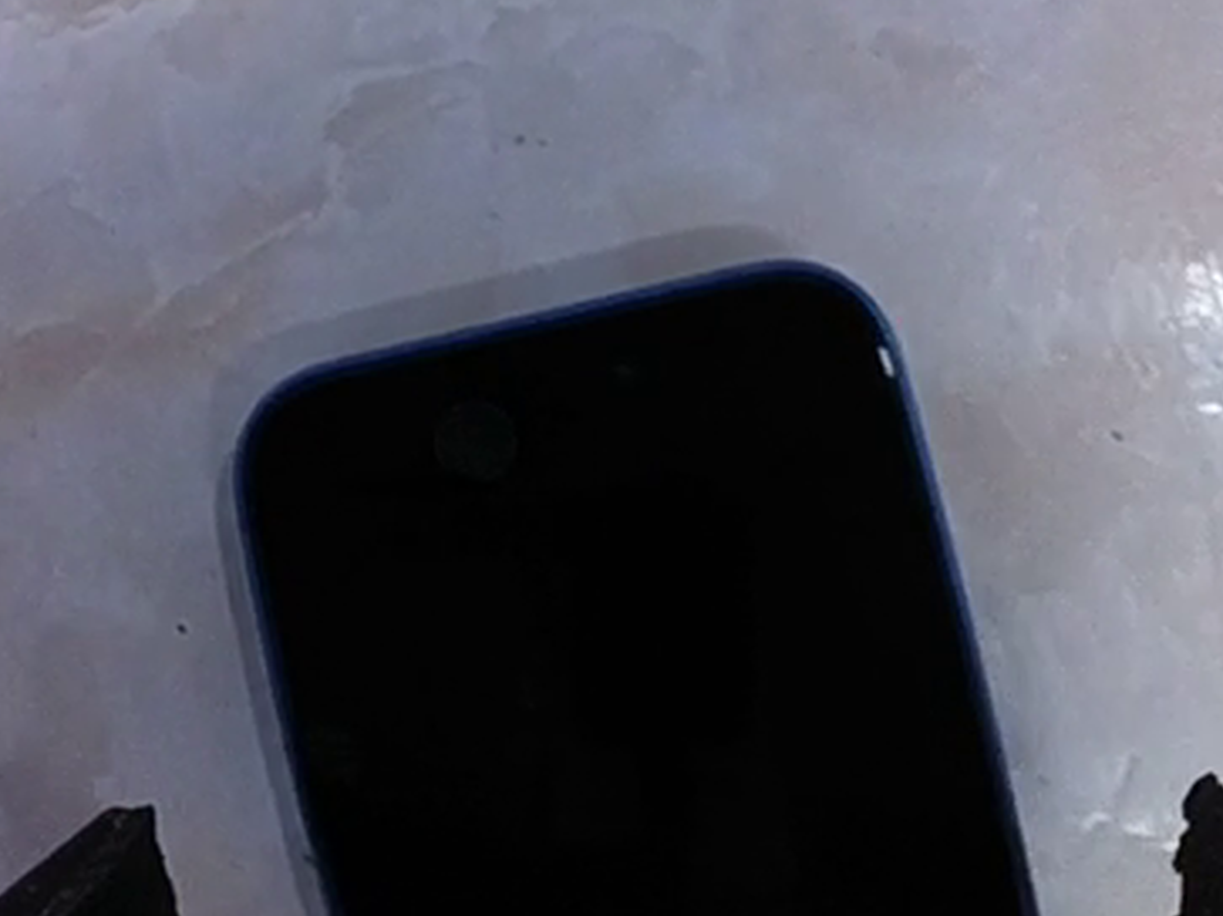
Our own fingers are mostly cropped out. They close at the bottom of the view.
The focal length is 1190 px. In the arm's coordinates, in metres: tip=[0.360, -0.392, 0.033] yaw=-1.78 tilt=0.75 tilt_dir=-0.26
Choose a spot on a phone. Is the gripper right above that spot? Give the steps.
Phone: pixel (618, 644)
Spot straight below the gripper: (670, 844)
Gap right in the picture ≈ -0.005 m
Gap up in the picture ≈ 0.022 m
Picture right, in the arm's axes = (cos(yaw), sin(yaw)) = (cos(-1.78), sin(-1.78)) = (-0.208, -0.978)
Picture up, in the arm's axes = (-sin(yaw), cos(yaw)) = (0.978, -0.208)
Move = gap right × picture right + gap up × picture up = -0.005 × (-0.208, -0.978) + 0.022 × (0.978, -0.208) = (0.023, 0.000) m
Goal = tip + move = (0.360, -0.392) + (0.023, 0.000) = (0.383, -0.392) m
Distance to move = √(0.023² + 0.000²) = 0.023 m
Lined up (within 0.02 m)? 0.023 ≥ 0.02, so no
